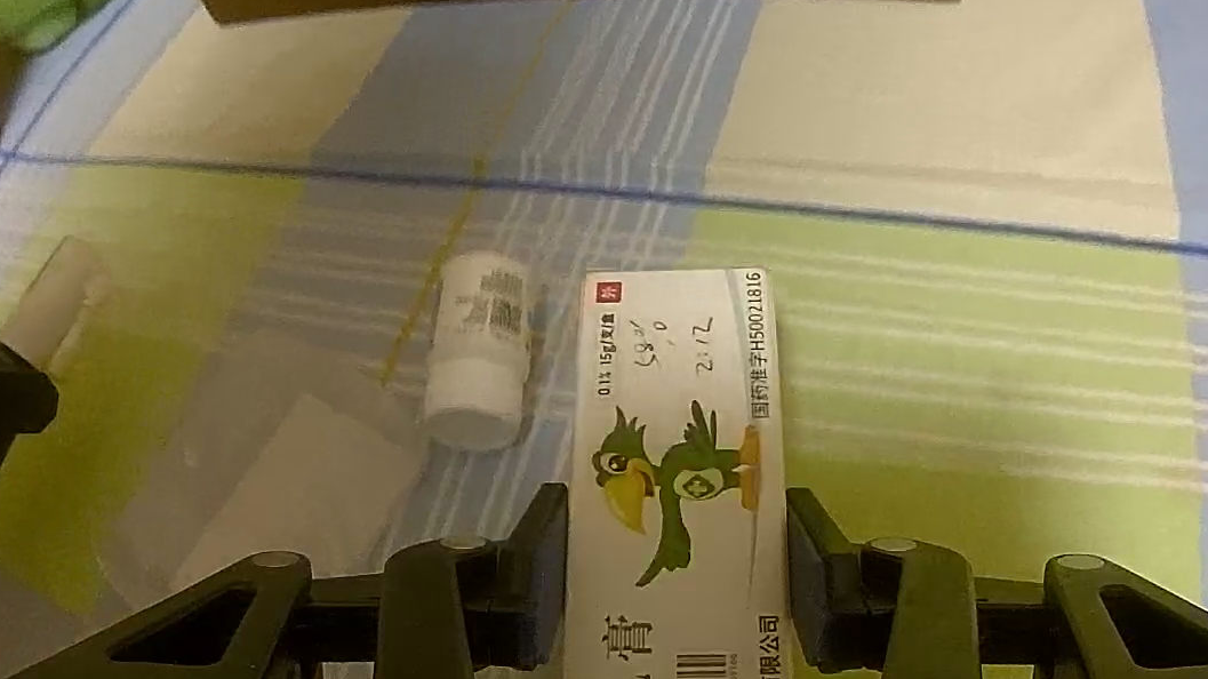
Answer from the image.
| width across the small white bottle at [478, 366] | 2.5 centimetres |
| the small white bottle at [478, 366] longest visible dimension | 5.3 centimetres |
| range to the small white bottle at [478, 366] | 20.9 centimetres |
